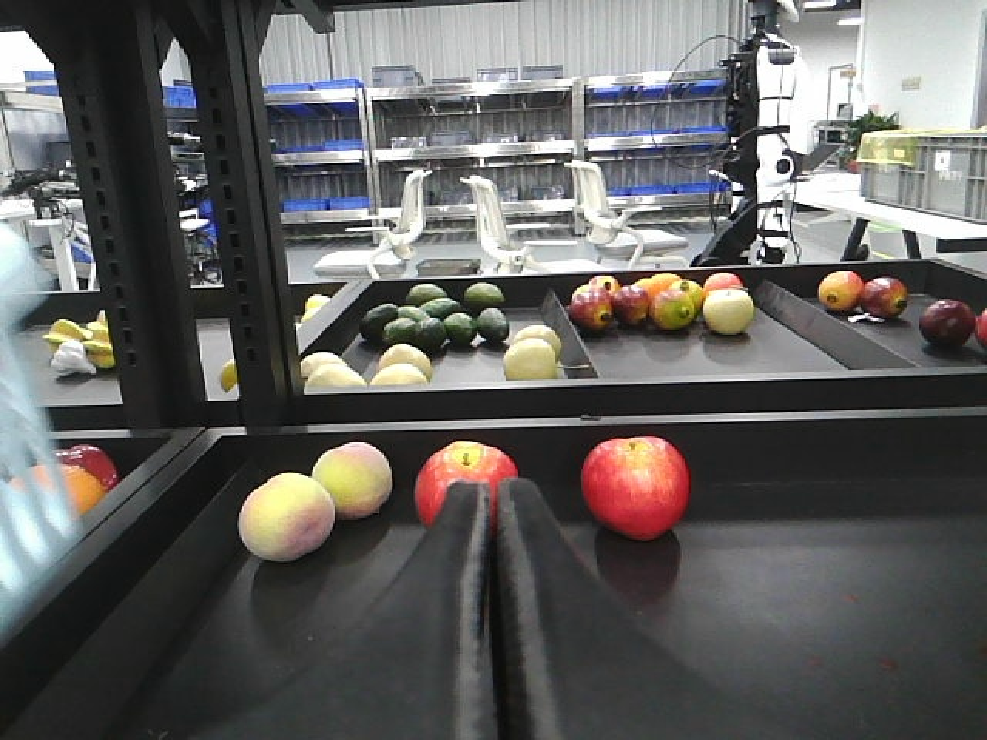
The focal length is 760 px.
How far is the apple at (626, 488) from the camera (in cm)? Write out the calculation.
Actual size ≈ 9.7 cm
Edges: (582, 488), (690, 488)
Apparent size = 690 − 582 = 108 px
Distance from the camera = focal length × actual size ÷ apparent size = 760 × 9.7 ÷ 108 = 68.3 cm
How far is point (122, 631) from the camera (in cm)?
56.1
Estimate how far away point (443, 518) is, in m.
0.10
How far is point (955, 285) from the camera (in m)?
1.43
